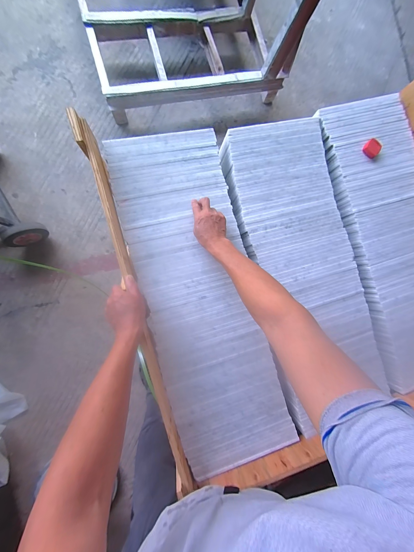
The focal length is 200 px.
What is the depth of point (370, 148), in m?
0.639
